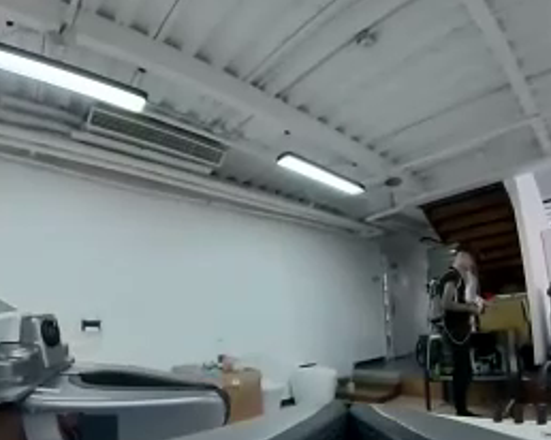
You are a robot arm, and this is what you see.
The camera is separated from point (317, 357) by 401.4 cm.
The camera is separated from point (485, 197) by 356.5 cm.
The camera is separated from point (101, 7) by 172.4 cm.
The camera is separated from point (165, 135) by 274.0 cm.
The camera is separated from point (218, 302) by 348.5 cm.
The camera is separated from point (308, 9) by 172.8 cm.
